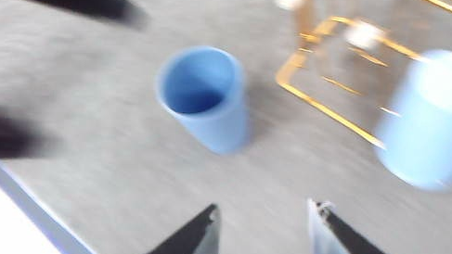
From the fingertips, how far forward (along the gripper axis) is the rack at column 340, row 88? 37.4 cm
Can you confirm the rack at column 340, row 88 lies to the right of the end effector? Yes
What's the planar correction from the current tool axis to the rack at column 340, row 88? Right by 8.3 cm, down by 6.0 cm
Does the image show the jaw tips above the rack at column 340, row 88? No
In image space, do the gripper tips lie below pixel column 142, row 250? No
